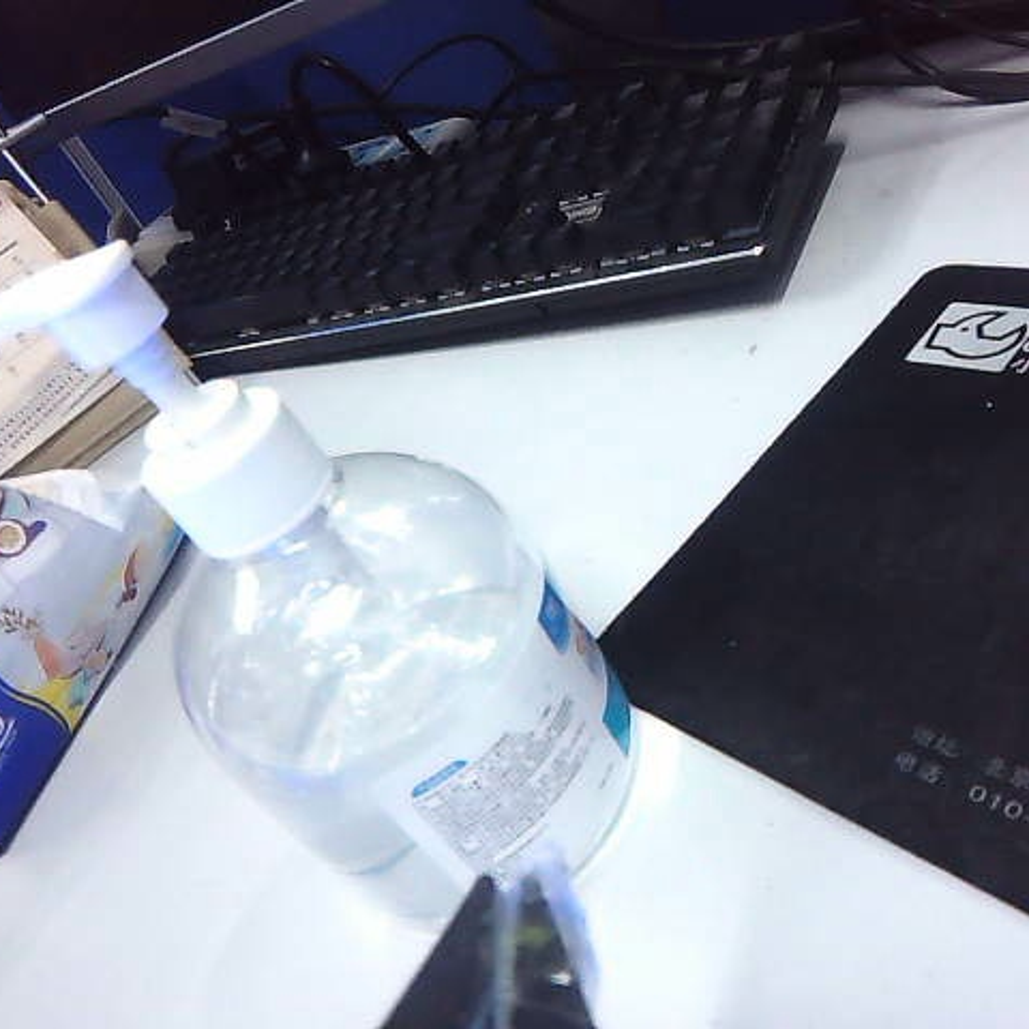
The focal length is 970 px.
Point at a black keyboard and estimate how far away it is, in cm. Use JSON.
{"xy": [667, 191], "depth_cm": 39.4}
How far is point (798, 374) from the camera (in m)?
0.348
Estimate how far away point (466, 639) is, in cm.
19.7
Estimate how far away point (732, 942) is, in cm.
20.9
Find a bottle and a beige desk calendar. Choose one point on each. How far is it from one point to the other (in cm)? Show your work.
Bottle: at (386, 669), depth ≈ 19.1 cm
Beige desk calendar: at (24, 412), depth ≈ 51.0 cm
Offset across the image ≈ 27.0 cm
Depth offset = 51.0 - 19.1 = 31.9 cm
Distance = √(offset across the image² + depth offset²) = √(27.0² + 31.9²) = 41.8 cm
